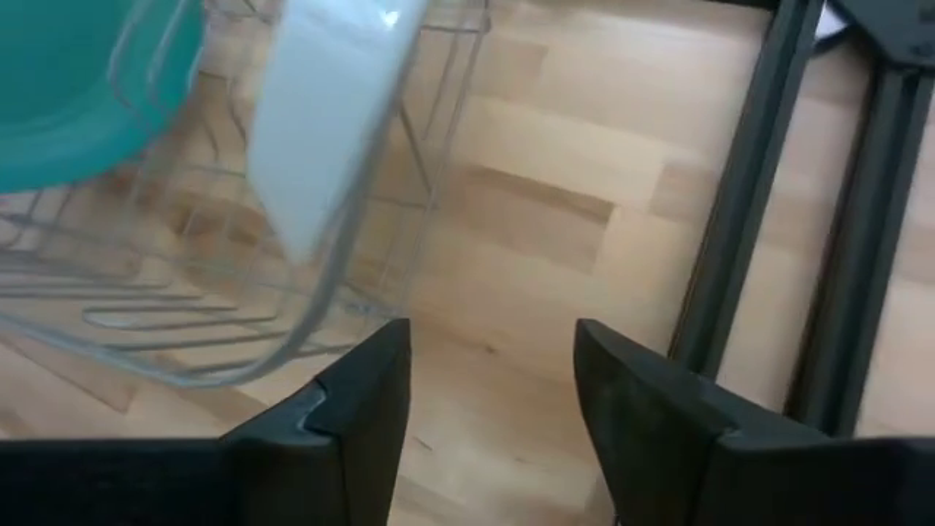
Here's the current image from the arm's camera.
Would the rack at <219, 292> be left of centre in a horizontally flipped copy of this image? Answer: no
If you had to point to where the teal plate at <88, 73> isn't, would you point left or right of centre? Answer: right
